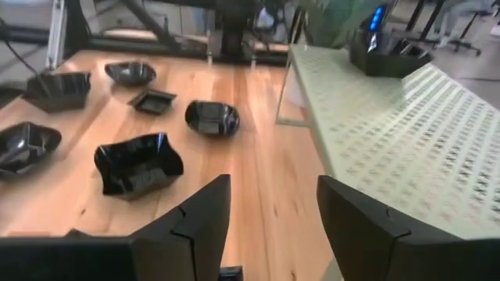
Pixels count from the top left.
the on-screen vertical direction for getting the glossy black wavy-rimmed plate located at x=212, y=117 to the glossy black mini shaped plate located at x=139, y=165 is down
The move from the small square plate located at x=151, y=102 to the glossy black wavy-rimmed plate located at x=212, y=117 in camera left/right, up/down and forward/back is 11.5 cm to the right, 3.1 cm down and 4.4 cm back.
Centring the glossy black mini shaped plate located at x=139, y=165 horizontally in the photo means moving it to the right.
